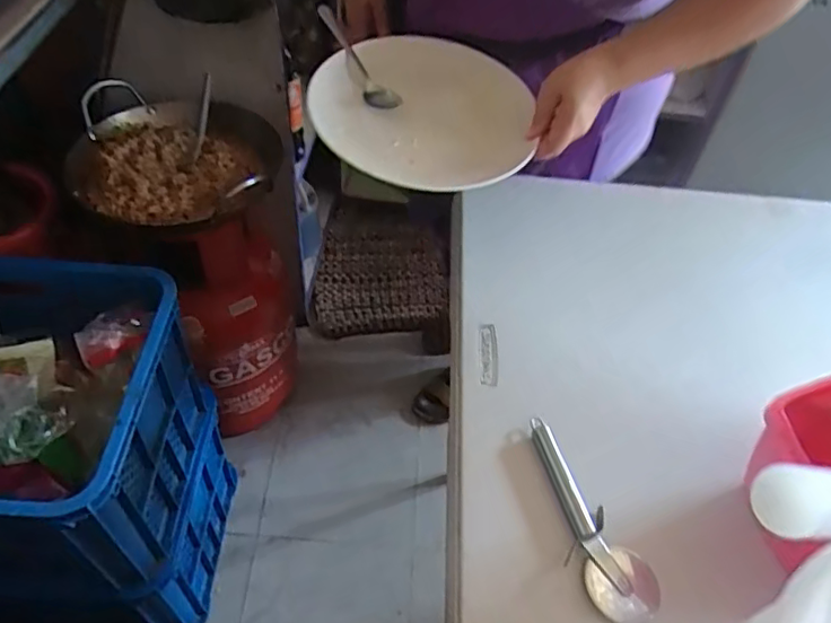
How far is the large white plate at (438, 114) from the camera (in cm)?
72.1
